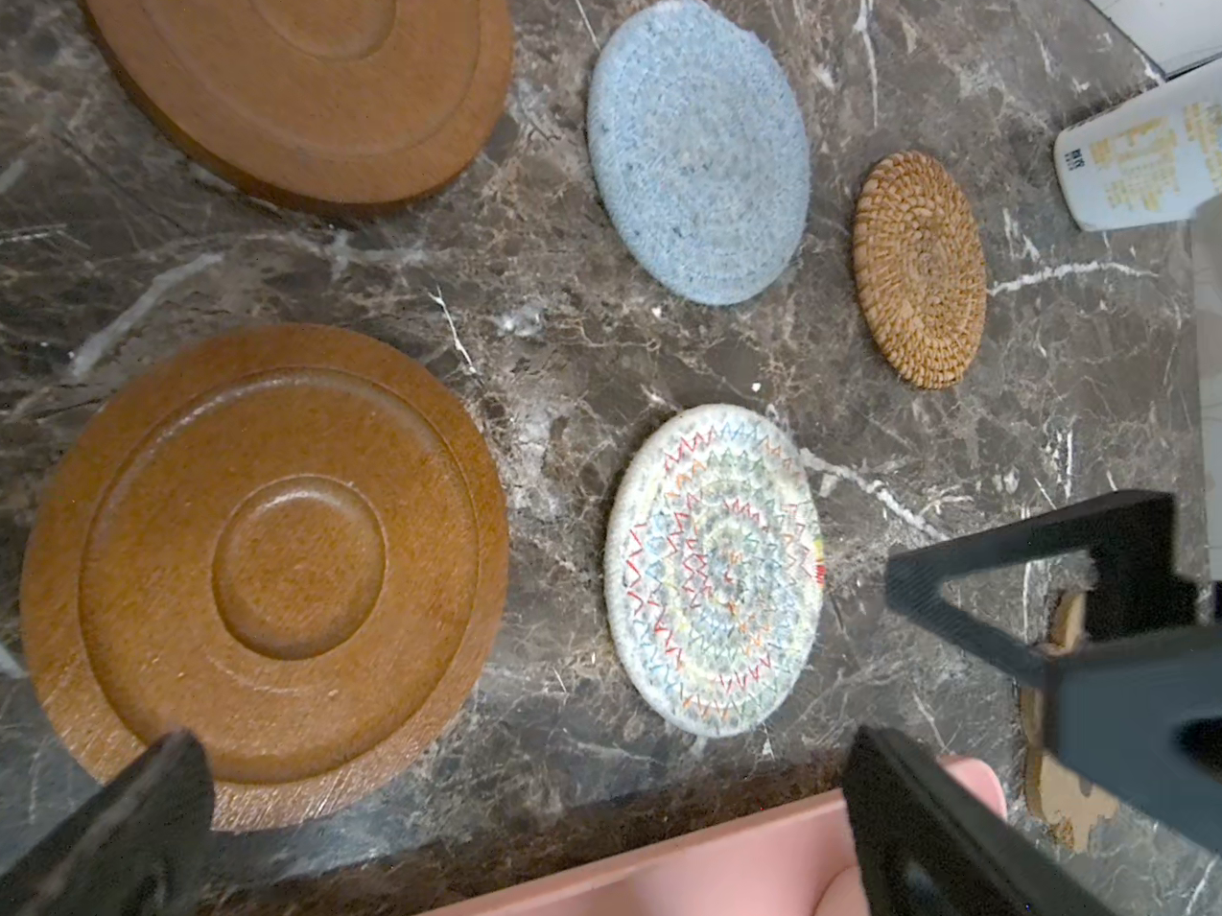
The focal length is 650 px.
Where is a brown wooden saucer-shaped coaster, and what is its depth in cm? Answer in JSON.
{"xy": [270, 553], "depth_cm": 15.5}
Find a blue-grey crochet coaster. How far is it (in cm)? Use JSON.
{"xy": [699, 150], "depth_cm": 23.4}
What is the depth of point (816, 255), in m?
0.276
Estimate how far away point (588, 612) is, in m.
0.206
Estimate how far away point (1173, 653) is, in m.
0.097
